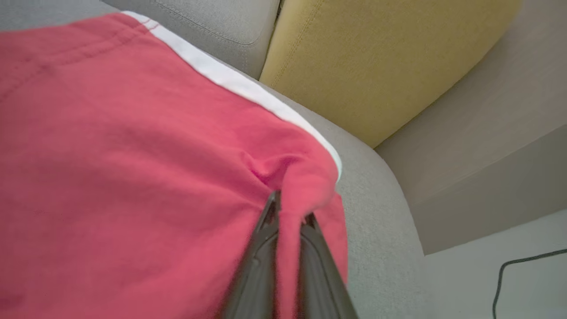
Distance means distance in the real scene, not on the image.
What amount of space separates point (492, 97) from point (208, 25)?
0.529 m

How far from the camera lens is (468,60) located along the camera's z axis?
0.323m

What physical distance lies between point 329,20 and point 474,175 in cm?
33.9

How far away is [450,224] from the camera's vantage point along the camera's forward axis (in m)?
0.387

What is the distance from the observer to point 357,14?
0.307m

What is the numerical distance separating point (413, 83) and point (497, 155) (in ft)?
0.564

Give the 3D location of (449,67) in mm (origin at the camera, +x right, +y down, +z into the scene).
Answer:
(259, -172, 333)

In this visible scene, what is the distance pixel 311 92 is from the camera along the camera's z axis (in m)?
0.399

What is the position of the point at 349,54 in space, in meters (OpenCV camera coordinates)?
(0.103, -0.194, 0.342)

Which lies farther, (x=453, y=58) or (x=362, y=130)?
(x=362, y=130)

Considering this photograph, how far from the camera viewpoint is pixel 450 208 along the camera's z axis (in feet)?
1.224

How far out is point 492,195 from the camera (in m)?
0.328

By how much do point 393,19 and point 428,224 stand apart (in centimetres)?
34.8

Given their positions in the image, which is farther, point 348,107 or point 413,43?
point 348,107

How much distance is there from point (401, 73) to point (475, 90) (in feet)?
0.460

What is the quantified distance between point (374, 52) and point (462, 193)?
27.2 centimetres

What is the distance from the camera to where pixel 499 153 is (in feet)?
1.079

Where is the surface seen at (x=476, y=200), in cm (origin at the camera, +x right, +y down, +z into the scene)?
(31.2, 3.7, 34.6)

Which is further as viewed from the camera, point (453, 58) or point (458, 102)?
point (458, 102)

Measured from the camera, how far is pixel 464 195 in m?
0.357

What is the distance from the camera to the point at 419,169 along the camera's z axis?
43.7 centimetres
